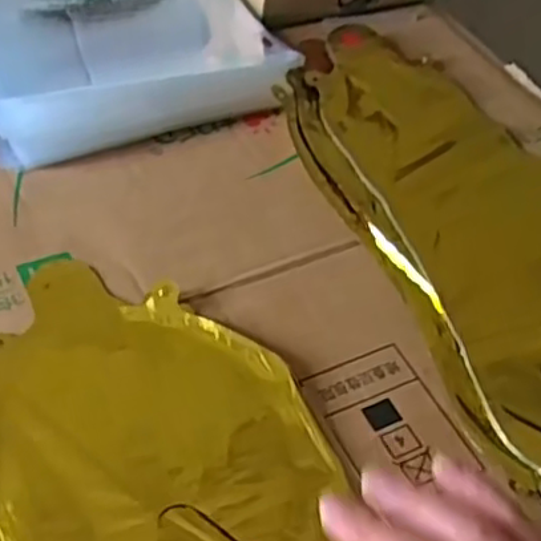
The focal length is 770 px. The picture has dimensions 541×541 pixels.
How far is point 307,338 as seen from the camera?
444 mm

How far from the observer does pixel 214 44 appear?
748mm

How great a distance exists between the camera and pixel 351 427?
41.2 cm

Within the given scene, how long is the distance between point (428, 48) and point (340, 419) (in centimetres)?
36.9

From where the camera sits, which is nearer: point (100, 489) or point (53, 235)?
point (100, 489)

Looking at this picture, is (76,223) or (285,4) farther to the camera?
(285,4)

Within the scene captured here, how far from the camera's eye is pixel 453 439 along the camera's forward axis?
41.4 cm

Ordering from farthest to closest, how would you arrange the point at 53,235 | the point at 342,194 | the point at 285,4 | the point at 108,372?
the point at 285,4 > the point at 342,194 > the point at 53,235 > the point at 108,372

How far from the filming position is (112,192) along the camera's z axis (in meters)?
0.512

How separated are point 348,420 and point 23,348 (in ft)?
0.596

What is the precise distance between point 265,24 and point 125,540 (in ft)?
1.456

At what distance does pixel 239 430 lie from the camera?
0.394 metres

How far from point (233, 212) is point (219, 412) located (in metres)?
0.157

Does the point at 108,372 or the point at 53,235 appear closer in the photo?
the point at 108,372

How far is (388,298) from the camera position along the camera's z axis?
0.474 metres

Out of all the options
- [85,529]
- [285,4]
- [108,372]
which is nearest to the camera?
[85,529]

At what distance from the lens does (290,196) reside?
0.525m

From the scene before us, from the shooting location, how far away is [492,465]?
408 mm

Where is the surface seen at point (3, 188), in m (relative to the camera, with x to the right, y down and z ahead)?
(-0.175, -0.052, 0.505)

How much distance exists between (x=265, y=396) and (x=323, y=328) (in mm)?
64

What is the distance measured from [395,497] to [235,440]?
109 mm

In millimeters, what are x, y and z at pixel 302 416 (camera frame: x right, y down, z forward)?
(17, 79, 406)

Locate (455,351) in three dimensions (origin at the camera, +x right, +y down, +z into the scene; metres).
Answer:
(0.107, 0.049, 0.453)
